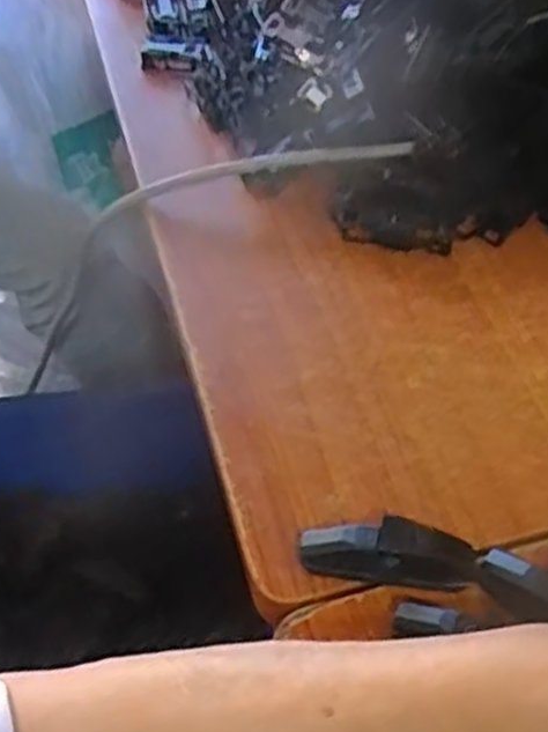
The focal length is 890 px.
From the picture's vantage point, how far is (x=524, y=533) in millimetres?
389

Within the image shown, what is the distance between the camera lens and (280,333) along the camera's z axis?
47.0 centimetres

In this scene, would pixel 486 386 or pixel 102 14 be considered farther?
pixel 102 14

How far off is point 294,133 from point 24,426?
43.4 centimetres

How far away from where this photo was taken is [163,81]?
634 millimetres

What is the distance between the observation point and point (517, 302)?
0.48 m

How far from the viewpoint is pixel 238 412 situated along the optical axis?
0.44m

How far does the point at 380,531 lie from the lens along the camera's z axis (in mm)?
364

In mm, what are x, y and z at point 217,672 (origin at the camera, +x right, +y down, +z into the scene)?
(-19, 107, 307)

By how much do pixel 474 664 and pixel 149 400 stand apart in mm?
608

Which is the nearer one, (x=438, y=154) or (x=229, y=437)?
(x=229, y=437)

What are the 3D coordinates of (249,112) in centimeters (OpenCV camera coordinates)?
(-1.4, -15.9, 58.4)

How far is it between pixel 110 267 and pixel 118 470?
7.56 inches

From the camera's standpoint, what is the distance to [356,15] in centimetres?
58.0

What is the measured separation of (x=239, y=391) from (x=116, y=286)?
0.43 meters

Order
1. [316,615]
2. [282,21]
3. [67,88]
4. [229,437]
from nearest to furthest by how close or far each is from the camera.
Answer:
1. [316,615]
2. [229,437]
3. [282,21]
4. [67,88]

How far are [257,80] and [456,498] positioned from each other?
327 mm

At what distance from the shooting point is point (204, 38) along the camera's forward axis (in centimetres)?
64.8

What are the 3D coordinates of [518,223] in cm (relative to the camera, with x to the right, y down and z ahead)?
(14.5, -8.4, 52.2)

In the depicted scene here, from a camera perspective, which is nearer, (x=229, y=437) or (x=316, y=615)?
(x=316, y=615)

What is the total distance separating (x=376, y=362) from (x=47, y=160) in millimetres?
656

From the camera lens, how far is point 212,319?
482mm

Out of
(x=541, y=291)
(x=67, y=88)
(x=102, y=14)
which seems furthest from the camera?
(x=67, y=88)
